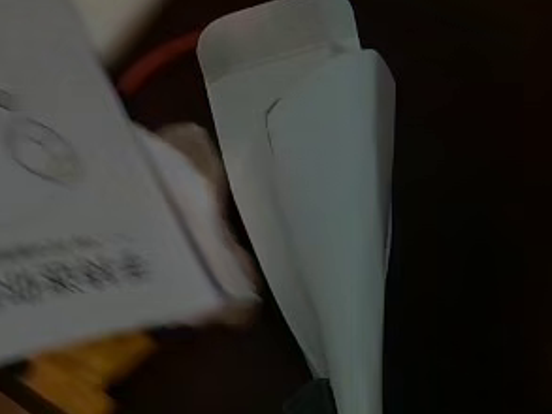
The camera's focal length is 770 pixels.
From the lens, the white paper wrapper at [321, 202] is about 10.2 centimetres away.
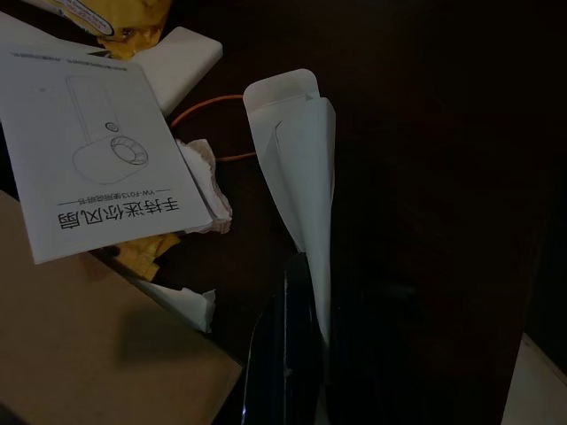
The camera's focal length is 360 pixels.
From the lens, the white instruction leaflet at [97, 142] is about 12.4 centimetres away.
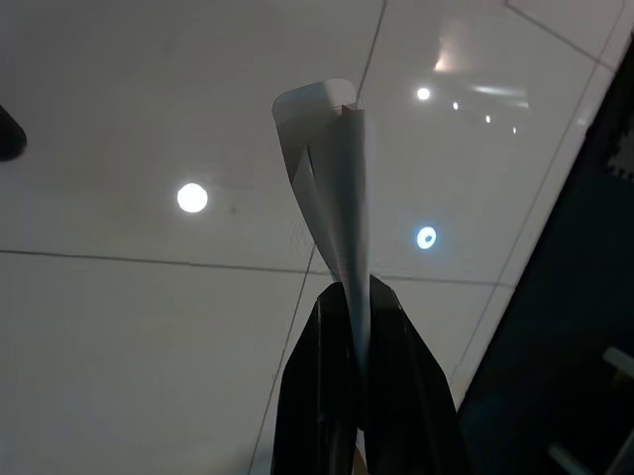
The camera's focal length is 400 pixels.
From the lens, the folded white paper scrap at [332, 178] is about 8.8 centimetres away.
